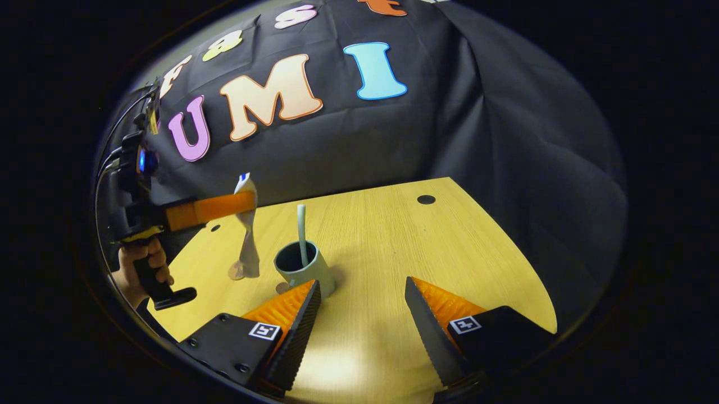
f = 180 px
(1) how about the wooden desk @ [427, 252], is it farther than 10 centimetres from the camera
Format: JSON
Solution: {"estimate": true}
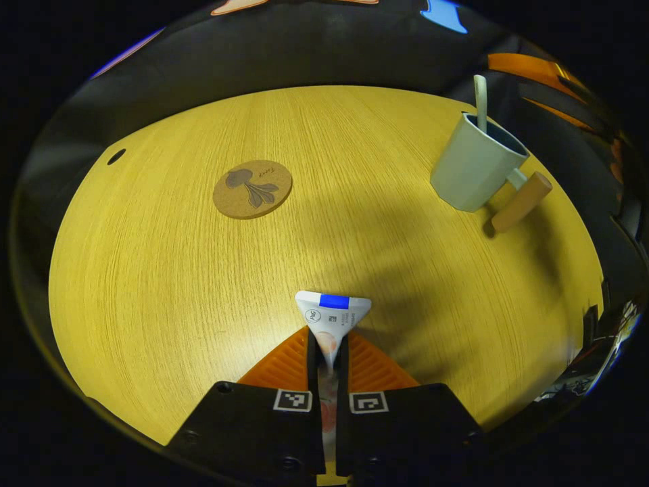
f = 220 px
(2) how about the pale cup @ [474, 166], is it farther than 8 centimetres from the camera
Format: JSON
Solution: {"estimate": true}
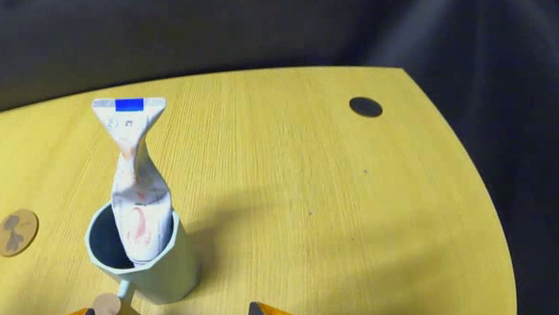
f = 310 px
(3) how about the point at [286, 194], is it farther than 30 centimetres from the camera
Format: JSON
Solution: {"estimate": true}
